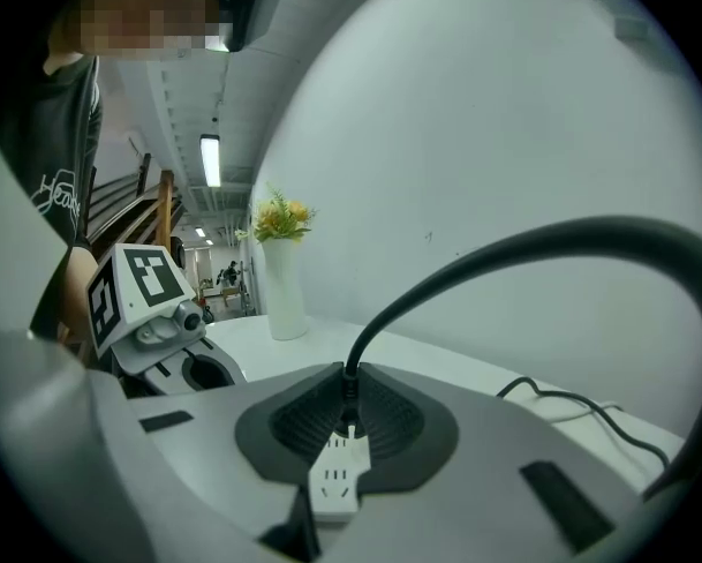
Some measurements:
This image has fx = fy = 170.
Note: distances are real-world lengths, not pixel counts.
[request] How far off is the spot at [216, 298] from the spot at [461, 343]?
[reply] roughly 458.3 cm
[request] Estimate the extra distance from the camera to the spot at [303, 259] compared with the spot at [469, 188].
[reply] roughly 61.1 cm
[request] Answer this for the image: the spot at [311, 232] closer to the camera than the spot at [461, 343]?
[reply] no
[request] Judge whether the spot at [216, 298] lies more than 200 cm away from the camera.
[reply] yes
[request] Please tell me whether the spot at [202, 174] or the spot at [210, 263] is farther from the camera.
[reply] the spot at [210, 263]
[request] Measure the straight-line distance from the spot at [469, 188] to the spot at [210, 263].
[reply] roughly 468.0 cm
